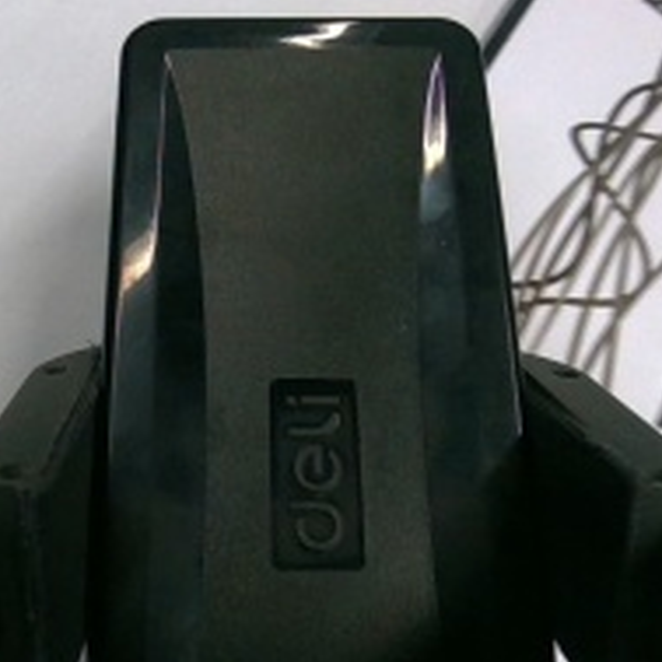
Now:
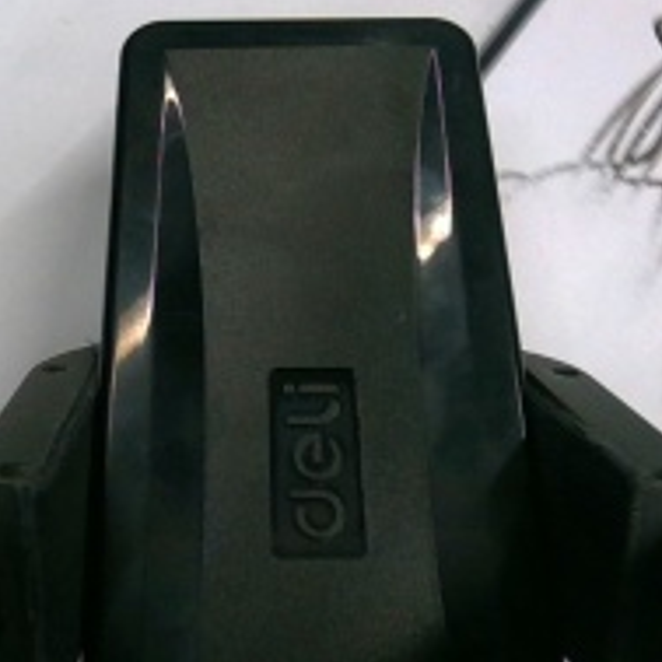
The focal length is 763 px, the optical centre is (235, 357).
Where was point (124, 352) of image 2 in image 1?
moved
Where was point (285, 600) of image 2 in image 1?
moved
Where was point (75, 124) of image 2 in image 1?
out of view
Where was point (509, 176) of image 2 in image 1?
hidden
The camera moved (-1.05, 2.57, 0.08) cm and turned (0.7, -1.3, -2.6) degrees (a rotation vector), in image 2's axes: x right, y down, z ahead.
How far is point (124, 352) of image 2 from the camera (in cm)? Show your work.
Match in image 1: it moved, so can't triangulate
Depth ≈ 8.2 cm
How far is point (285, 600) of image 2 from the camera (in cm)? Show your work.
Match in image 1: it moved, so can't triangulate
Depth ≈ 7.4 cm
